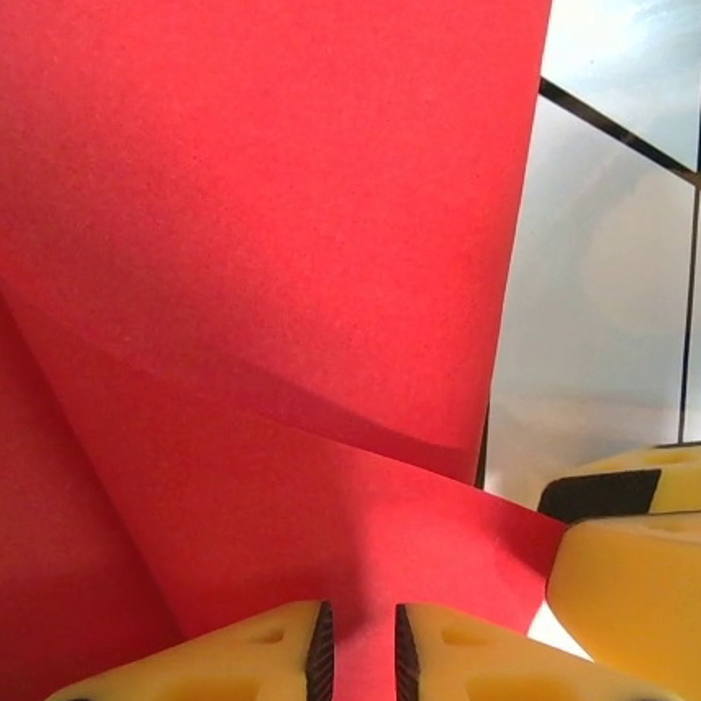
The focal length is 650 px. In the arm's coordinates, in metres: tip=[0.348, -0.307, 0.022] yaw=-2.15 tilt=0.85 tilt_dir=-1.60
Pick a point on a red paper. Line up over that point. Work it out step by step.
Red paper: at (185, 334)
Where the gripper would land: (337, 619)
Error right in the image ≈ -0.023 m
Error up in the image ≈ 0.042 m
Image right, in the arm's axes = (cos(yaw), sin(yaw)) = (cos(-2.15), sin(-2.15)) = (-0.547, -0.837)
Image up, in the arm's axes = (-sin(yaw), cos(yaw)) = (0.837, -0.547)
Move = error right * image right + error up * image up = -0.023 * (-0.547, -0.837) + 0.042 * (0.837, -0.547) = (0.048, -0.004) m
New position = tip + move = (0.348, -0.307) + (0.048, -0.004) = (0.396, -0.311) m
Distance to move = sqrt(0.048^2 + (-0.004)^2) = 0.048 m
Lined up before moving (within 0.02 m)? 0.048 >= 0.02, so no
